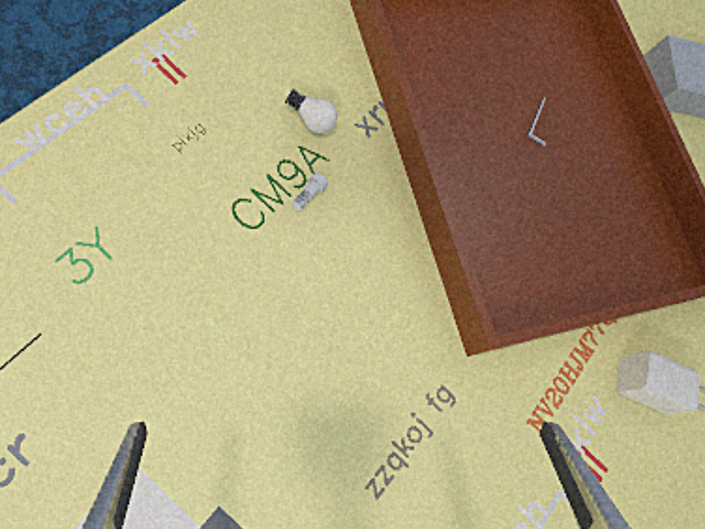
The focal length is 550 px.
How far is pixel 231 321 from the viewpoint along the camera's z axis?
1.087ft

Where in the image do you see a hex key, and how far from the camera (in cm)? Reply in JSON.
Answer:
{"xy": [535, 124], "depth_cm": 45.7}

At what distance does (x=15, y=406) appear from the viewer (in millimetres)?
278

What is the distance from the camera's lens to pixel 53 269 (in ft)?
1.00

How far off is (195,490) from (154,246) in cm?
14.5

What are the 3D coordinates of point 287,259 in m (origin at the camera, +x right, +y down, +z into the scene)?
(-0.043, -0.003, 0.357)

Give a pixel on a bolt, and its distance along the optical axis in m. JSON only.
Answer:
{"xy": [310, 190], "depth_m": 0.367}

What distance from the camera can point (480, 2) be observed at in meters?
0.49

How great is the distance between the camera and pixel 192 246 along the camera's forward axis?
33.8cm

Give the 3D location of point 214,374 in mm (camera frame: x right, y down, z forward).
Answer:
(-81, 65, 318)

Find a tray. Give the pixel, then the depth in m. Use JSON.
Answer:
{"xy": [522, 194], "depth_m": 0.433}

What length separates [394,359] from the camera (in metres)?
0.36

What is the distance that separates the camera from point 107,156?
33.9 centimetres

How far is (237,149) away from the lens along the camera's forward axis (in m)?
0.37

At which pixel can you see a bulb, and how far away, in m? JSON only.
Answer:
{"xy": [314, 111], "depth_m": 0.376}

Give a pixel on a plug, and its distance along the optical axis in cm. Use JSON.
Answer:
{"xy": [660, 383], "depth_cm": 38.4}
